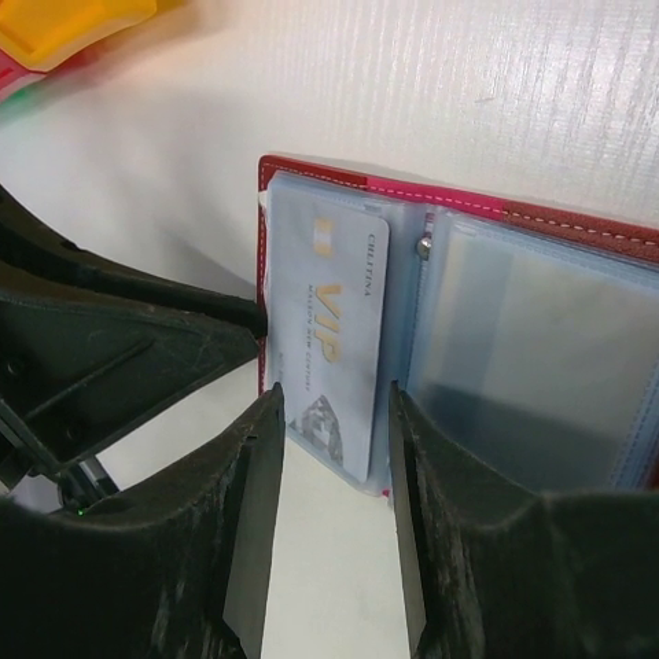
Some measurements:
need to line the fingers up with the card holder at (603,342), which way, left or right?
right
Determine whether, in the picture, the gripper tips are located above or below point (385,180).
below
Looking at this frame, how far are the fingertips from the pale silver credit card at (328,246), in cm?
4.8
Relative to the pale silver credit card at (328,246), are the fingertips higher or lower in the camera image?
lower
